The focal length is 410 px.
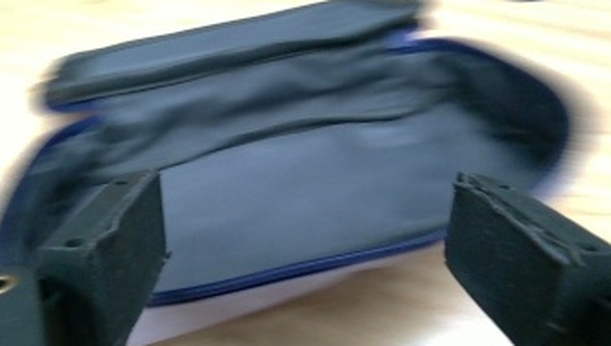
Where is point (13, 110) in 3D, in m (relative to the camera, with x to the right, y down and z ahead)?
(-0.173, -0.037, 0.226)

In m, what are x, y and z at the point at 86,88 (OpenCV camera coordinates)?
(-0.119, -0.046, 0.212)

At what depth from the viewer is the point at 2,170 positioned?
197 mm

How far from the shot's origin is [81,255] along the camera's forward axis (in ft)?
0.198

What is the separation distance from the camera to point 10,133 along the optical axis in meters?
0.214

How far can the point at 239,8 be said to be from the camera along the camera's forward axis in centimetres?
30.8

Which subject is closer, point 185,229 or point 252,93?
point 185,229

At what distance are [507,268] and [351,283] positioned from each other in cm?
9.2

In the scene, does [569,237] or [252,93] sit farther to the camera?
[252,93]

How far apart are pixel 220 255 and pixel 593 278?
0.125 metres

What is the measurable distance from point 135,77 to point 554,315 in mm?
211

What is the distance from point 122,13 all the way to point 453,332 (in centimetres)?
30.3

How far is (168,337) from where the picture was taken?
0.147 m

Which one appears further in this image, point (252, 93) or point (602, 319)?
point (252, 93)

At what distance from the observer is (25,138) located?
0.212 m

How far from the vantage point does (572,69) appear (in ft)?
0.867

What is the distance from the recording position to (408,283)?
166mm

